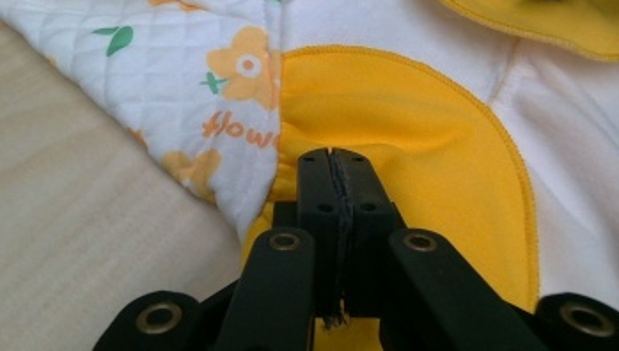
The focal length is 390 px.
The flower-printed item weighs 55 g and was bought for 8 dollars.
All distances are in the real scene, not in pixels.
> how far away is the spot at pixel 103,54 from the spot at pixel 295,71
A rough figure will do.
7 cm
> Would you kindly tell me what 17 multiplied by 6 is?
17 multiplied by 6 is 102.
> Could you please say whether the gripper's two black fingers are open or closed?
Closed together
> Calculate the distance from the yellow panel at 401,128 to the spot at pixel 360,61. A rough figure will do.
3 cm
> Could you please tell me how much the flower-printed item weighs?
The flower-printed item weighs 55 g.
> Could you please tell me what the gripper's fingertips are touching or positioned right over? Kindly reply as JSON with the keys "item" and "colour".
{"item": "fabric", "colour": "yellow"}
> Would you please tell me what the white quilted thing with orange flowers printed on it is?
It is a piece of quilted cloth with a floral print.
